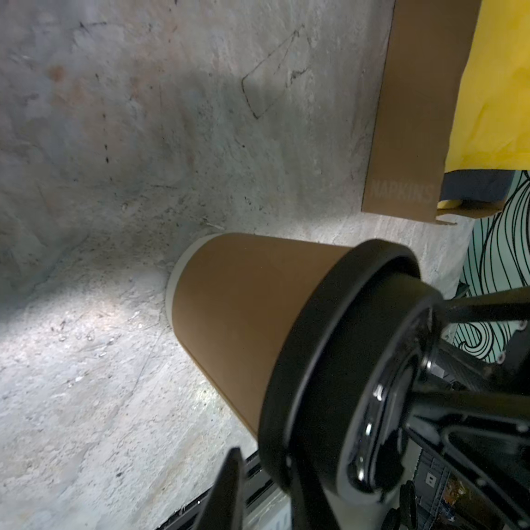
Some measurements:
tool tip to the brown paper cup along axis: 0.038 meters
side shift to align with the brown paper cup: left by 0.004 meters
